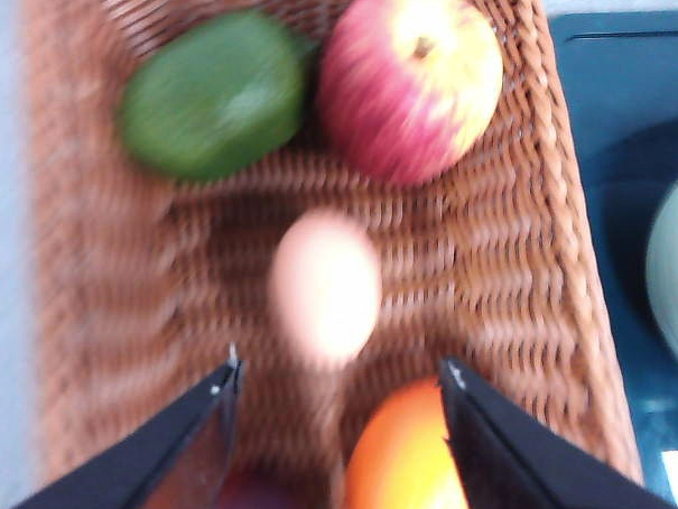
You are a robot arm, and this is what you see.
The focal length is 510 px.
### So how far away from us is the spot at pixel <513, 258> in this picture? Measure in inches.
about 8.4 inches

### From this vantage point, how far off is the spot at pixel <176, 431>? Measure in inches.
about 3.6 inches

### Judging from the image, how far is the spot at pixel <513, 258> from the spot at pixel <663, 435>? Measure in inches.
about 5.2 inches

